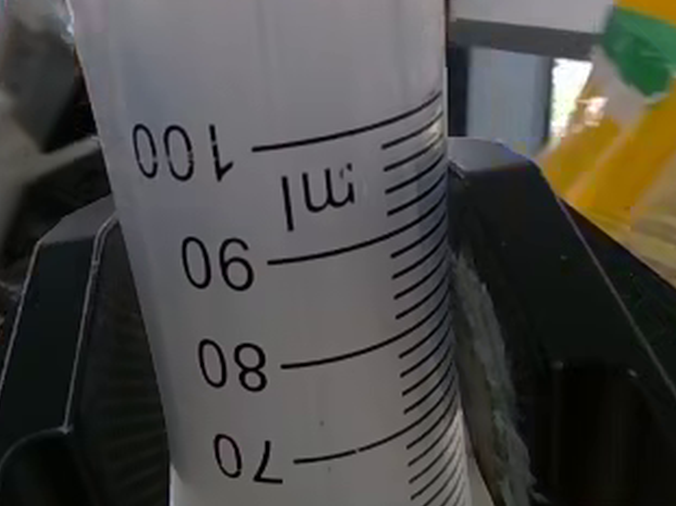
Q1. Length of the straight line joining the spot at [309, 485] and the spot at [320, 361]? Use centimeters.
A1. 1.5 cm

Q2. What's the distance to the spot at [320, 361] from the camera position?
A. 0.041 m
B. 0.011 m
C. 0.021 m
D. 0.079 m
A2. D

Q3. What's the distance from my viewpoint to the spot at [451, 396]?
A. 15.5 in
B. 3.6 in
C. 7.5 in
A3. B

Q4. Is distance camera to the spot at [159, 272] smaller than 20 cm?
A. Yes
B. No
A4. A

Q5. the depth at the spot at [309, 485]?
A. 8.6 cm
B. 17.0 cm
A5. A

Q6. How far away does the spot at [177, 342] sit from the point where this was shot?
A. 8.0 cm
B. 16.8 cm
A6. A

